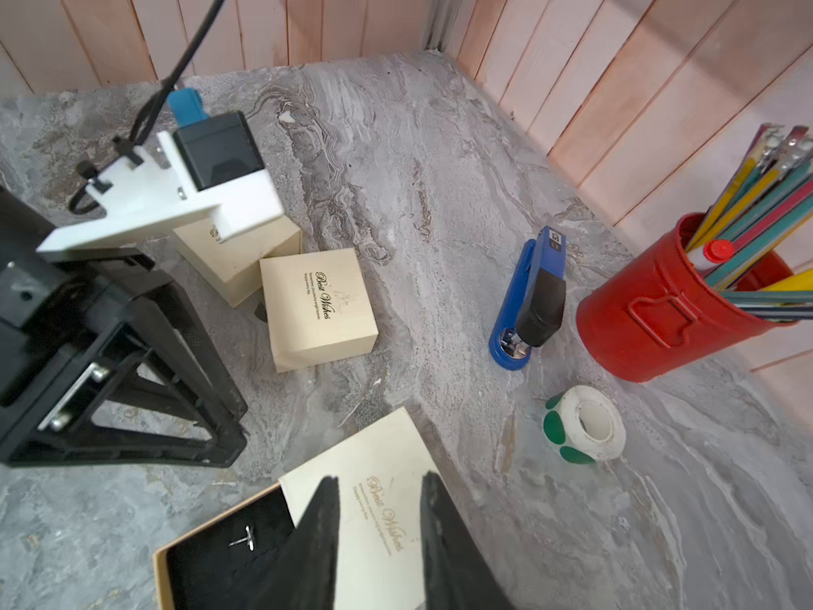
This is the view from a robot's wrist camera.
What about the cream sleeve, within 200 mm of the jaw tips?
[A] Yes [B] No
A

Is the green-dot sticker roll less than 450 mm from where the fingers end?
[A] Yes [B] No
A

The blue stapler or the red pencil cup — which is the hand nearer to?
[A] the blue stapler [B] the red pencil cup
A

